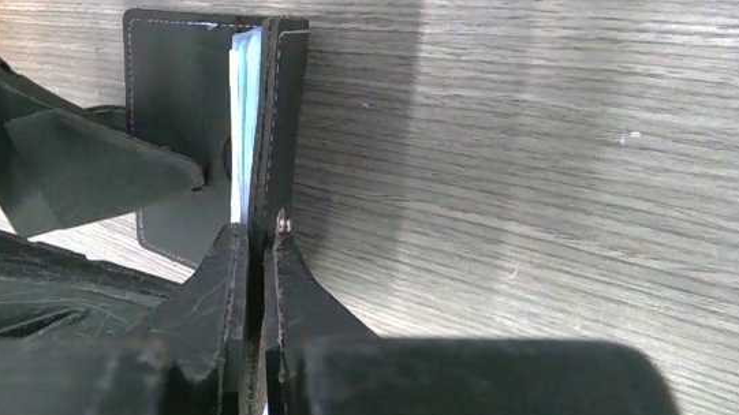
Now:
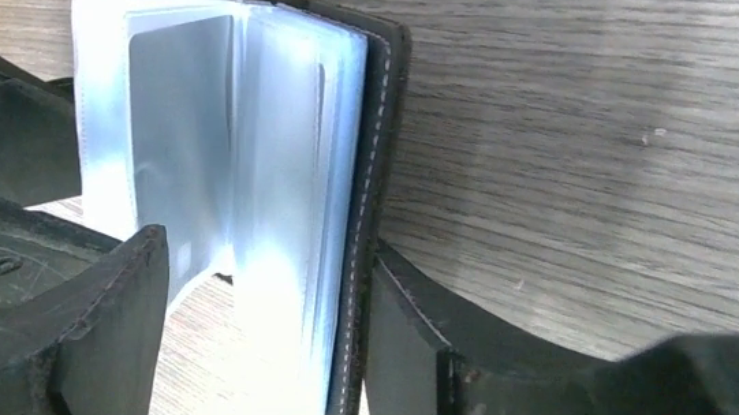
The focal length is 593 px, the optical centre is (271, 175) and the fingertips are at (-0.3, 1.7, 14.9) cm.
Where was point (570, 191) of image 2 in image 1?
[558, 188]
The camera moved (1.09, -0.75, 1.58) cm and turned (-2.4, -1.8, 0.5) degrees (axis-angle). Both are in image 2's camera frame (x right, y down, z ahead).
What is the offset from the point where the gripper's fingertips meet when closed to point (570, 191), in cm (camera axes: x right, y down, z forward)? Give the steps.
Same point in image 1: (558, 188)
Lens distortion: small
With the camera's turn undone = (558, 188) rotated by (2.4, 1.8, -0.5) degrees = (581, 161)
Disparity in y = 161 - 191 = -30 px
Pixels from centre = 161 - 175 = -14 px
Depth = (focal length * move down - pixels from centre * move ahead) / disparity = (593 * (-0.75) - (-14) * 1.58) / (-30) = (-444.75 - (-22.12)) / (-30) = -422.63 / (-30) = 14.1 cm
Right of the camera = (x - centre x) * depth / focal length = (570 - 271) * 14.1 / 593 = 7.1 cm
Down from the camera = (y - centre y) * depth / focal length = (191 - 175) * 14.1 / 593 = 0.4 cm
Offset = (right, down, depth) - fingertips = (7.1, 0.4, 14.1) - (-0.3, 1.7, 14.9) = (7.4, -1.3, -0.8) cm
Would closing now pinch that exact spot? no
